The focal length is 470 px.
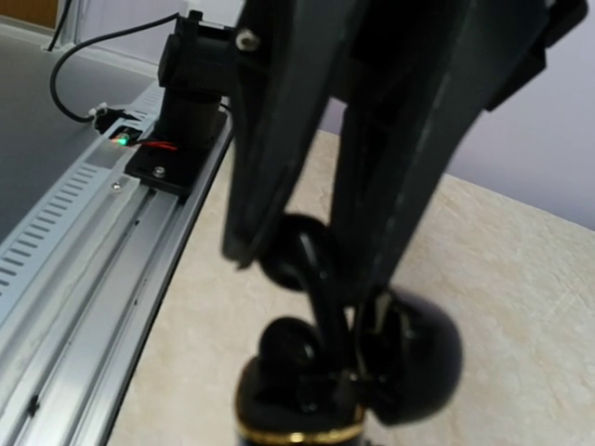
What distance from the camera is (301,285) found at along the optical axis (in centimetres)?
8.9

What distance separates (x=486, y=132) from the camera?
726 millimetres

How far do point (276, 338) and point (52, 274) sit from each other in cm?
29.3

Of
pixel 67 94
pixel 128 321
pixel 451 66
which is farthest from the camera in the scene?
pixel 67 94

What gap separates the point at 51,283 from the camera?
0.318 meters

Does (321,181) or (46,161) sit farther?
(321,181)

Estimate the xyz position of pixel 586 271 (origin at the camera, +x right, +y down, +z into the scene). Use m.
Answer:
(0.423, 0.070, 0.618)

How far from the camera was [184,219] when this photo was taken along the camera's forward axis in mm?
425

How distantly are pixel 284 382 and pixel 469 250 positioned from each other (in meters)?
0.517

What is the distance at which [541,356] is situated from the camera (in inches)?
17.02

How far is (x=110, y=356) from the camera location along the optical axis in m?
0.291

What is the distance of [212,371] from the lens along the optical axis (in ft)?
1.014

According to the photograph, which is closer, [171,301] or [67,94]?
[171,301]

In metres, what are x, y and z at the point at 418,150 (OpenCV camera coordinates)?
(0.023, -0.013, 0.085)

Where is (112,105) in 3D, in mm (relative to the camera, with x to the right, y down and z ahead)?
(-222, -145, 555)

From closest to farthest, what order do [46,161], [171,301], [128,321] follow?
[128,321] < [171,301] < [46,161]

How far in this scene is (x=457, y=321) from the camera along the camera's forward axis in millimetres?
435

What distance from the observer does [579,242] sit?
694 millimetres

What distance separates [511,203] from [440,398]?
2.375 ft

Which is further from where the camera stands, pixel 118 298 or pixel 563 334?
pixel 563 334

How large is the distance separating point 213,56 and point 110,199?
0.536ft

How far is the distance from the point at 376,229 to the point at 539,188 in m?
0.809

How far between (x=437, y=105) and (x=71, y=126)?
1.609 ft
